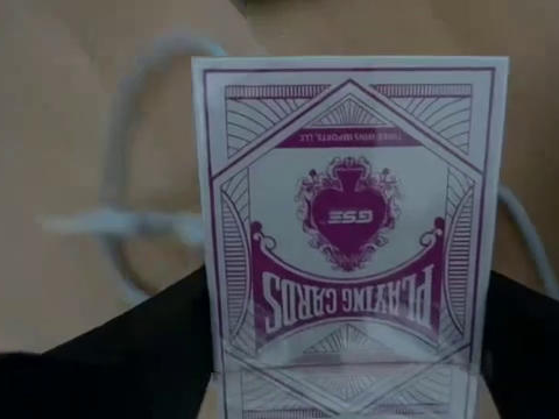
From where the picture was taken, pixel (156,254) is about 118 millimetres away.
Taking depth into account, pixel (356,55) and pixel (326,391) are 85 millimetres apart.
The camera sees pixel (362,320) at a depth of 85 millimetres.
